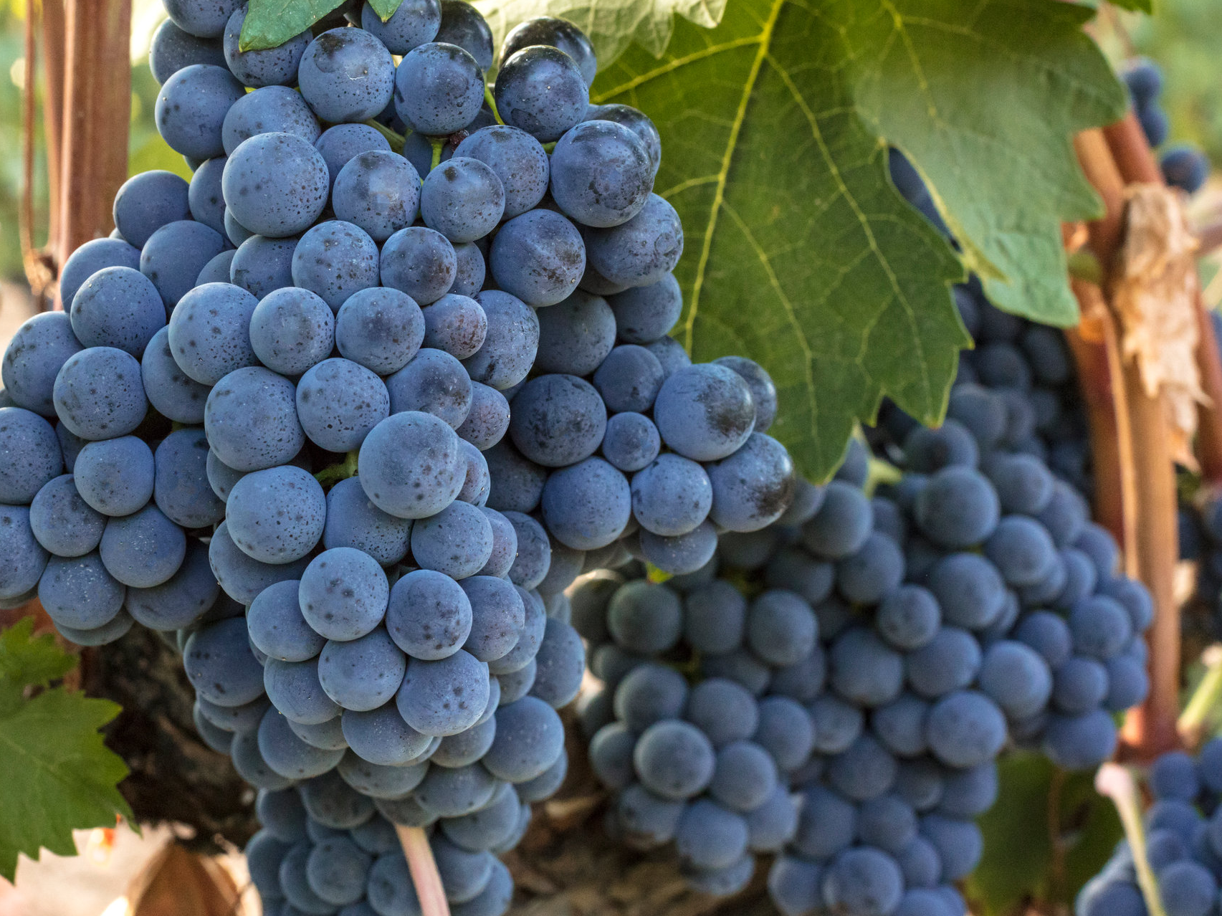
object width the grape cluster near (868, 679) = 0.080 metres
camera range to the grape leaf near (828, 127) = 0.344 metres
